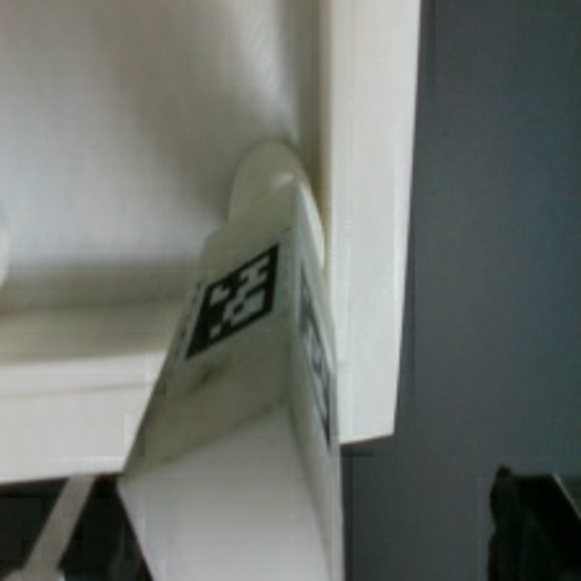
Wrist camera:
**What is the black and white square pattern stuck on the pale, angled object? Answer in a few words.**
A fiducial marker

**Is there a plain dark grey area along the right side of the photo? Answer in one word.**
Yes

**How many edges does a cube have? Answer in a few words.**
Twelve edges

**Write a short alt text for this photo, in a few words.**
Pale tagged object against a white frame

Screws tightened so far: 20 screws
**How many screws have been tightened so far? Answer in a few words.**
20 screws

**what depth is point <413, 79> at
[mm] Tell me briefly.**
Point <413, 79> sits 129 millimetres from the camera.

**How much farther off is point <11, 271> than the spot at <247, 390>? [mm] Answer in a sentence.**
The extra depth of point <11, 271> over the spot at <247, 390> is 78 millimetres.

**What is the direct line distance between point <320, 198> and the spot at <247, 390>? [mm] Answer in a sentence.**
In the real scene, point <320, 198> and the spot at <247, 390> are separated by 77 millimetres, point to point.

**Point <260, 421> vs point <356, 530>: is the first one farther from the camera? Yes or no?**
No.

